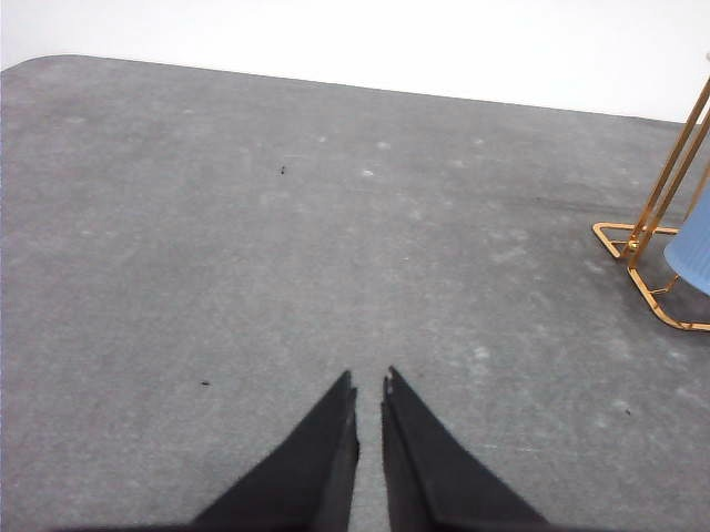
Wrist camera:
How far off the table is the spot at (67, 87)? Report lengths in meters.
0.000 m

